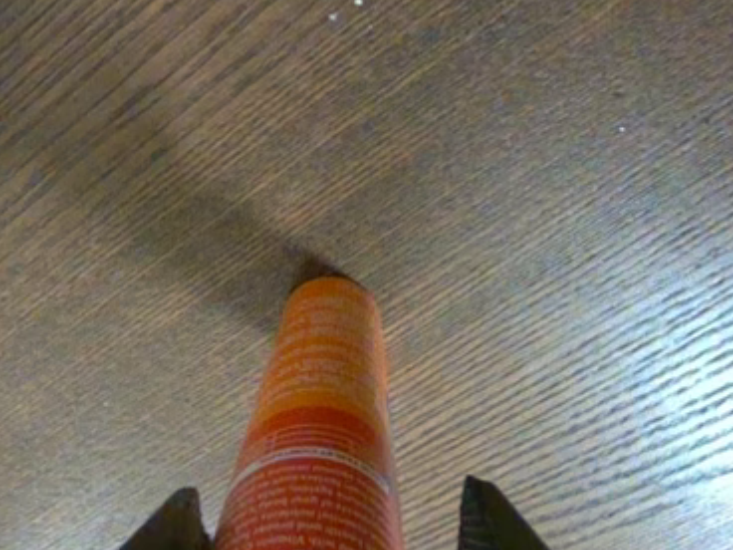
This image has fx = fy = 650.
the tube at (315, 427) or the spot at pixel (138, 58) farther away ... The spot at pixel (138, 58)
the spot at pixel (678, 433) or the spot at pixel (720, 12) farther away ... The spot at pixel (678, 433)
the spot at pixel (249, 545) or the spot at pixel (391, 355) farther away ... The spot at pixel (391, 355)
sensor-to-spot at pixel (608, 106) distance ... 165 mm
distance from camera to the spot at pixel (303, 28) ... 157 mm
